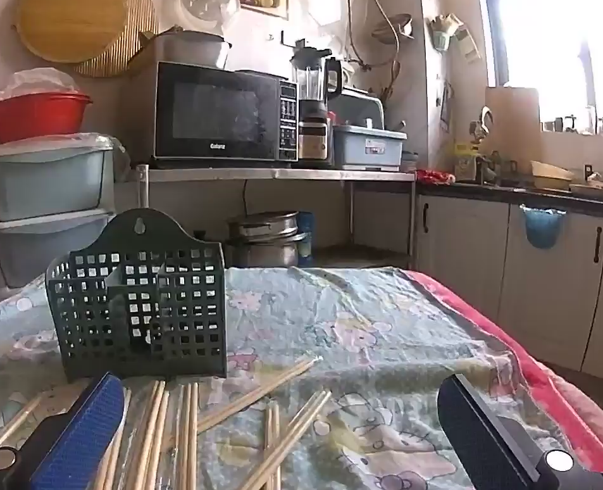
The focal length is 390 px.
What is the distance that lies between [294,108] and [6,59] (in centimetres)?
94.6

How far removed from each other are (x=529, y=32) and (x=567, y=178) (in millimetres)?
958

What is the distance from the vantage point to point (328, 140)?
4.133 ft

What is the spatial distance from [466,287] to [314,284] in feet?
3.511

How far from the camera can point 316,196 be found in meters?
1.776

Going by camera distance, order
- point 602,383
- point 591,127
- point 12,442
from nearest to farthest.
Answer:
point 12,442 → point 602,383 → point 591,127

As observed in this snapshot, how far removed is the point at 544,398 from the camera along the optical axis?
298mm

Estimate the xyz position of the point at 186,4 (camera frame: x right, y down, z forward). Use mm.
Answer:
(-415, -914, 1214)

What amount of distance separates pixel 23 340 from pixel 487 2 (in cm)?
258.4

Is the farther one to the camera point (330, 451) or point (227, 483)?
point (330, 451)

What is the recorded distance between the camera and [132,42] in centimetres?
108.7

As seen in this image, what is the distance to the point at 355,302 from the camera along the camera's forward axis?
0.594 metres

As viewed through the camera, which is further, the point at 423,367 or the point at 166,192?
the point at 166,192

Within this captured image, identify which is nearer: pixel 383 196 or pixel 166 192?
pixel 166 192

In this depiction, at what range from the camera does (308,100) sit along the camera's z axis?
4.103 ft

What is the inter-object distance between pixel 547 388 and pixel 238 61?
147.8 centimetres

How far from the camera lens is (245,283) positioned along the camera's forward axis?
27.14 inches

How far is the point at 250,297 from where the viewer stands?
0.608 meters

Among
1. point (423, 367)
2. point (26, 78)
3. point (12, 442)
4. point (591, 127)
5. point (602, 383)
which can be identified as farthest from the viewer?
point (591, 127)

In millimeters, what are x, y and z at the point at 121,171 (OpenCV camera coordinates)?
(-449, -191, 891)

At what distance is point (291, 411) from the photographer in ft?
0.995

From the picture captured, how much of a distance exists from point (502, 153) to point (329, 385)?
6.063 feet

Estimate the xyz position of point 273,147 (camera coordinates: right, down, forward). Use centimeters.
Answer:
(-8.1, -29.1, 113.9)
